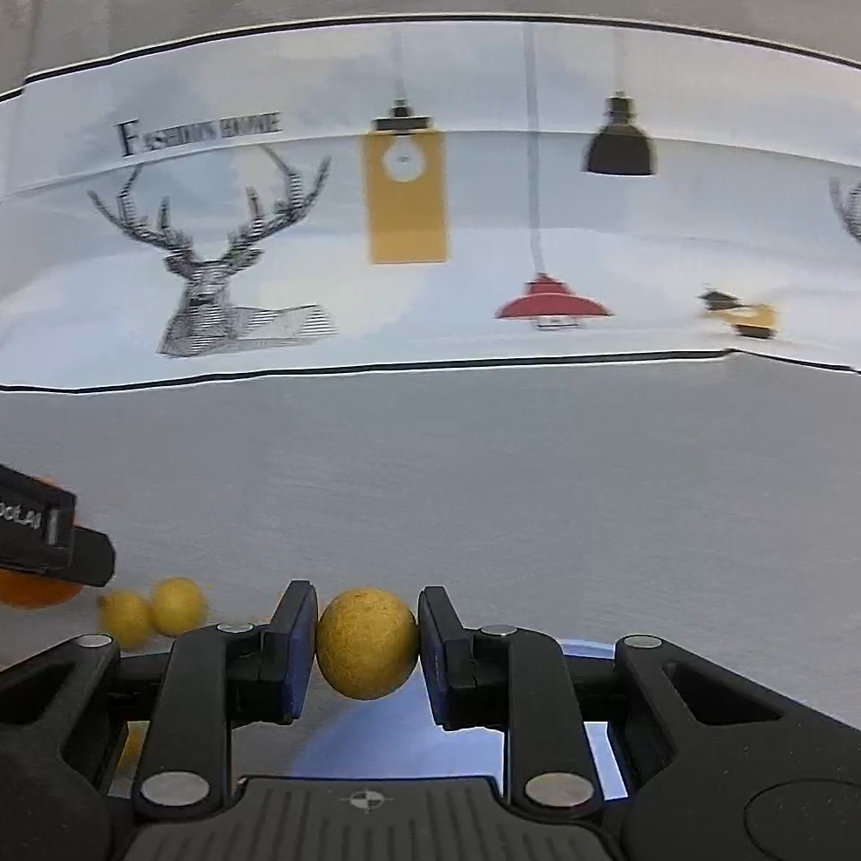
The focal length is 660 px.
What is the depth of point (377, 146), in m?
0.455
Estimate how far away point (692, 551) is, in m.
0.290
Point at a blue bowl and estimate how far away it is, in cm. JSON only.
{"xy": [400, 743], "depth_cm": 22.9}
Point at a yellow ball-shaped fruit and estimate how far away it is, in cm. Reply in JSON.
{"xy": [367, 645], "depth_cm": 13.0}
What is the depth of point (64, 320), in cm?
47.0
